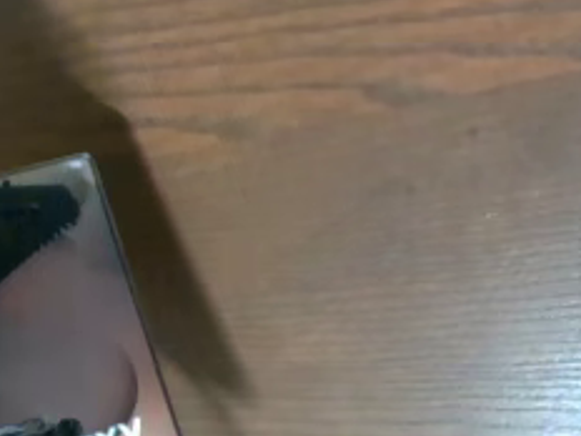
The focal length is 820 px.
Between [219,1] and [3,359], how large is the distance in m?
0.187

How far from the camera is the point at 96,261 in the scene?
394 mm

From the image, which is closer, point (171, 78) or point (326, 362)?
point (326, 362)

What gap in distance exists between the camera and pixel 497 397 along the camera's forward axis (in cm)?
34.0

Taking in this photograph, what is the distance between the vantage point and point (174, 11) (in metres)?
0.415

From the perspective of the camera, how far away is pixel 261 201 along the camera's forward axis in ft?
1.299

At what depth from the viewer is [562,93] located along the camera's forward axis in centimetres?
31.2

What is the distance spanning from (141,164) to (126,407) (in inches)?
4.82

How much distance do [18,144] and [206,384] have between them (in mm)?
173

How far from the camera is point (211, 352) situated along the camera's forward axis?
420 millimetres

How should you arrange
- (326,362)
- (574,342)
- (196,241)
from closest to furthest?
(574,342), (326,362), (196,241)

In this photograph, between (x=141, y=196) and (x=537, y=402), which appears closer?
(x=537, y=402)

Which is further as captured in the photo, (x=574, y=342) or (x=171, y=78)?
(x=171, y=78)

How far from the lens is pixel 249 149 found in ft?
1.305

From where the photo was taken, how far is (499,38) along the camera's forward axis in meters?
0.325

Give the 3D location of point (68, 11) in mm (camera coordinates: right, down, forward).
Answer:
(-114, -110, 453)

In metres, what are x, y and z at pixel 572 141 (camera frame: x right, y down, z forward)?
(0.113, -0.030, 0.312)

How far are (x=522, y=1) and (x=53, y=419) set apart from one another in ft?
0.877

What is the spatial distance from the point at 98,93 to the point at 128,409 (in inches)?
6.48

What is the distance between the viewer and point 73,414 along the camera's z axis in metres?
0.380

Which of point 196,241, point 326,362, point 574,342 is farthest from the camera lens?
point 196,241

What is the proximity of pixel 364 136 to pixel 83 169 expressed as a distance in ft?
0.441

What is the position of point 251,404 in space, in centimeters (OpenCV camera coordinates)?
(-1.6, 9.0, 41.0)
